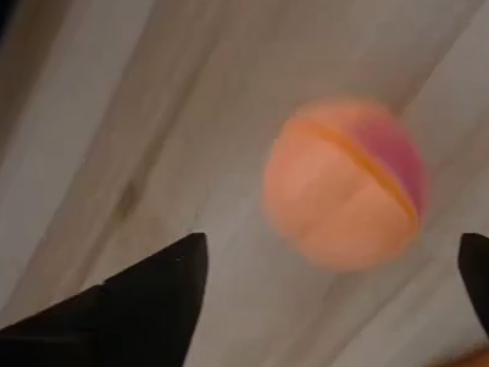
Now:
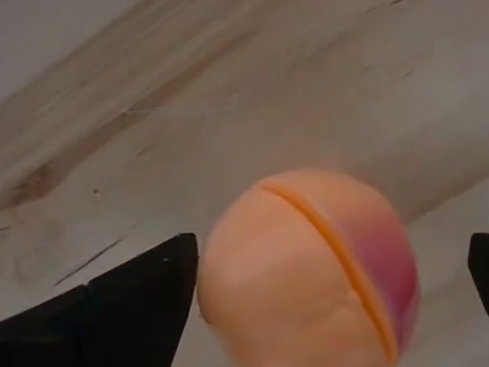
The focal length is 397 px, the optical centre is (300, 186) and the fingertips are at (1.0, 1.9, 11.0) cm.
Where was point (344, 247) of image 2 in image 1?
[354, 145]
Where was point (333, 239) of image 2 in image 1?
[345, 143]
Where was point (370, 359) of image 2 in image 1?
[395, 218]
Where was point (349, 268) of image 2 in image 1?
[361, 159]
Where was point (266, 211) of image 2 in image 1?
[297, 143]
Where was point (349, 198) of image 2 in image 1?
[346, 113]
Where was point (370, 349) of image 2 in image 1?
[393, 211]
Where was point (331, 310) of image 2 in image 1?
[357, 193]
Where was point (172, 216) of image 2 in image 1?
[229, 177]
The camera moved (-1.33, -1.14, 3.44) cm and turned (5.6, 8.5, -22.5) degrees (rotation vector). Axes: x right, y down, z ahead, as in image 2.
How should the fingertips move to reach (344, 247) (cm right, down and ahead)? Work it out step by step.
Match in image 1: (354, 145)
Lens distortion: small
Without the rotation = (354, 145) rotated by (-5.6, -8.5, 22.5) degrees = (300, 195)
Parallax in y = 195 - 247 = -52 px
Pixels from centre = 195 - 186 = 9 px
Depth = (focal length · move down - pixels from centre · move ahead) / parallax = (397 · (-1.14) - 9 · 3.44) / (-52) = (-452.58 - 30.96) / (-52) = -483.54 / (-52) = 9.3 cm
Right of the camera = (x - centre x) · depth / focal length = (344 - 300) · 9.3 / 397 = 1.0 cm
Down from the camera = (y - centre y) · depth / focal length = (247 - 186) · 9.3 / 397 = 1.4 cm
Offset = (right, down, depth) - fingertips = (1.0, 1.4, 9.3) - (1.0, 1.9, 11.0) = (0.0, -0.5, -1.7) cm
Would closing now pinch that exact spot? maybe
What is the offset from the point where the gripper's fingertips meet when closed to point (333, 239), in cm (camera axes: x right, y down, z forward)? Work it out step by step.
Match in image 1: (345, 143)
Lens distortion: small
Without the rotation = (345, 143) rotated by (-5.6, -8.5, 22.5) degrees = (293, 190)
Parallax in y = 190 - 239 = -49 px
Pixels from centre = 190 - 186 = 4 px
Depth = (focal length · move down - pixels from centre · move ahead) / parallax = (397 · (-1.14) - 4 · 3.44) / (-49) = (-452.58 - 13.76) / (-49) = -466.34 / (-49) = 9.5 cm
Right of the camera = (x - centre x) · depth / focal length = (333 - 300) · 9.5 / 397 = 0.8 cm
Down from the camera = (y - centre y) · depth / focal length = (239 - 186) · 9.5 / 397 = 1.3 cm
Offset = (right, down, depth) - fingertips = (0.8, 1.3, 9.5) - (1.0, 1.9, 11.0) = (-0.2, -0.6, -1.5) cm
Would closing now pinch that exact spot? maybe
